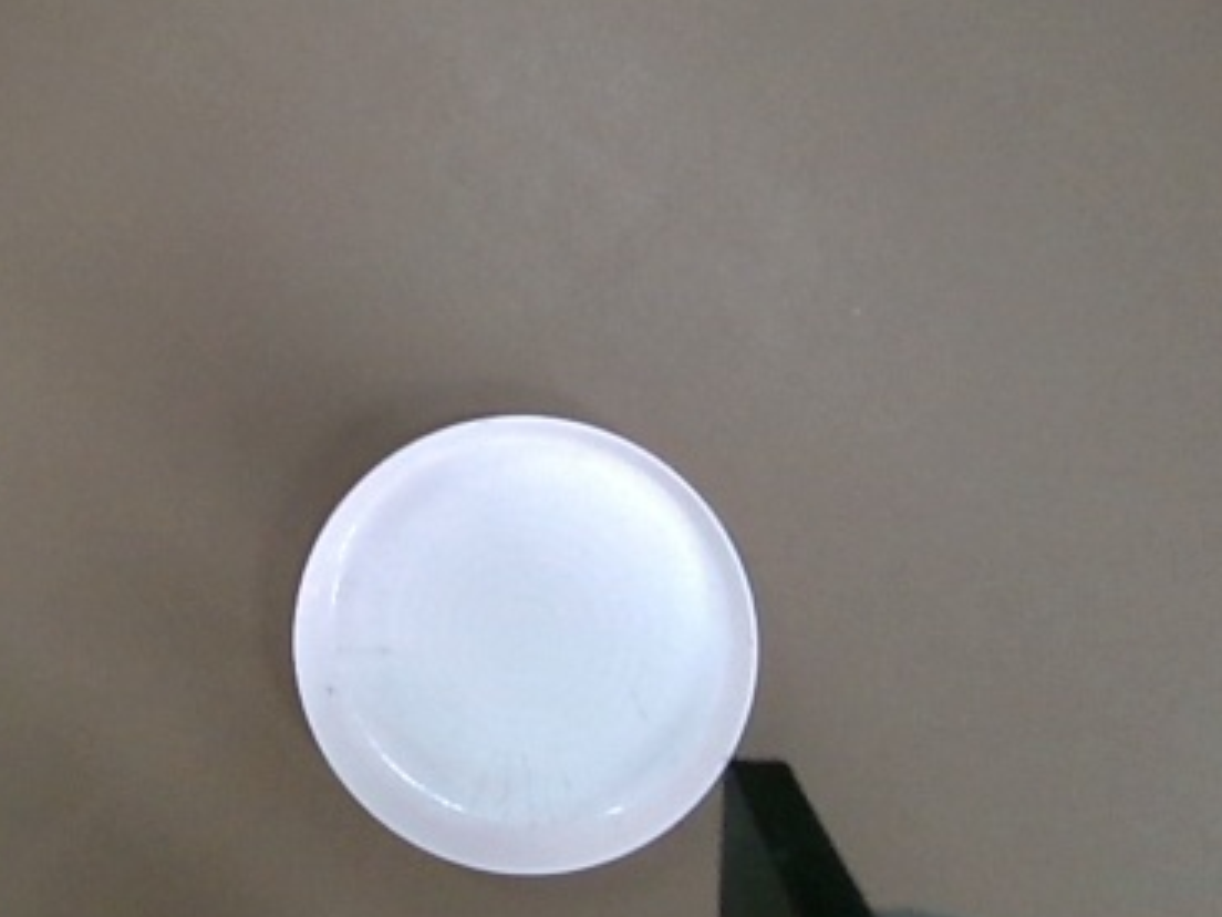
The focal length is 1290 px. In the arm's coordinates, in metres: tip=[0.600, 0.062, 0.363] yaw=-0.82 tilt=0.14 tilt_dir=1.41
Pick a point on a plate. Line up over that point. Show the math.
Plate: pixel (526, 632)
Going straight down, the gripper lands at: (485, 462)
Offset right in the image ≈ 0.015 m
Offset up in the image ≈ -0.070 m
Image right, in the arm's axes = (cos(yaw), sin(yaw)) = (cos(-0.82), sin(-0.82)) = (0.682, -0.731)
Image up, in the arm's axes = (-sin(yaw), cos(yaw)) = (0.731, 0.682)
Move = offset right · image right + offset up · image up = 0.015 · (0.682, -0.731) + (-0.070) · (0.731, 0.682) = (-0.041, -0.059) m
Goal = tip + move = (0.600, 0.062) + (-0.041, -0.059) = (0.559, 0.003) m
Distance to move = √((-0.041)² + (-0.059)²) = 0.072 m
Already lined up (within 0.02 m)? 0.072 ≥ 0.02, so no
